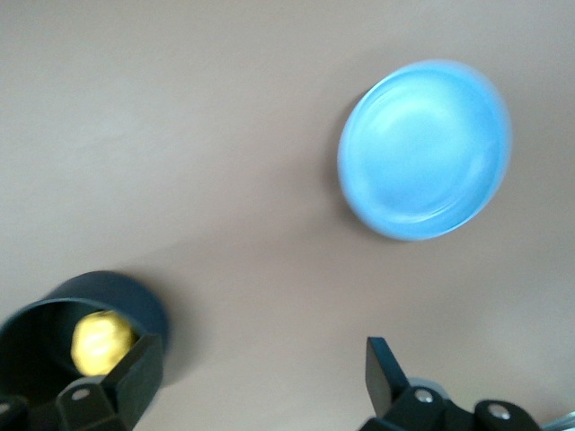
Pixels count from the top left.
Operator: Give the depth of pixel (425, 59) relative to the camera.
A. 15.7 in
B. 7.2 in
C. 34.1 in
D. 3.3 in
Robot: A. 15.7 in
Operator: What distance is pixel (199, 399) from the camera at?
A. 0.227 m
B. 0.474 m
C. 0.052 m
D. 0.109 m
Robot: B. 0.474 m
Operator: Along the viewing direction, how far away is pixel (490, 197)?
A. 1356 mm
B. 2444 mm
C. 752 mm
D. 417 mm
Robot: D. 417 mm
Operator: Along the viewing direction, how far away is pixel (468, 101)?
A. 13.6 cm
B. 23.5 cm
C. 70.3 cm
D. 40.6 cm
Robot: D. 40.6 cm
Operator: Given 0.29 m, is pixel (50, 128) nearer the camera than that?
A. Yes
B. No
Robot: B. No
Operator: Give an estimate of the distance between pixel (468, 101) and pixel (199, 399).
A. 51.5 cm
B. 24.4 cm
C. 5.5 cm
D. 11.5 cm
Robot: A. 51.5 cm
